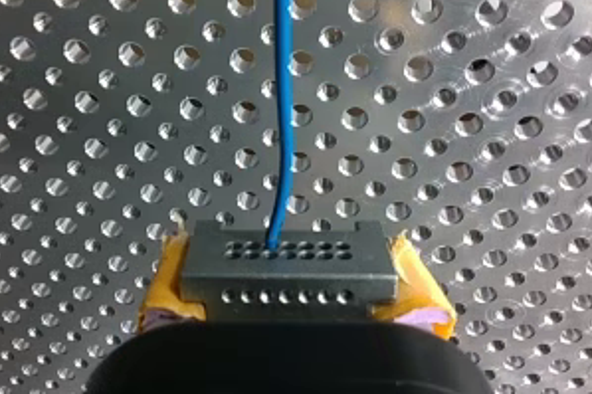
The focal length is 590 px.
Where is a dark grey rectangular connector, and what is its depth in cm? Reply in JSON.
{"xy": [319, 280], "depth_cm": 10.9}
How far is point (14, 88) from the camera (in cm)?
22.5
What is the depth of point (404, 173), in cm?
22.9
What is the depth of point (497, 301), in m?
0.255
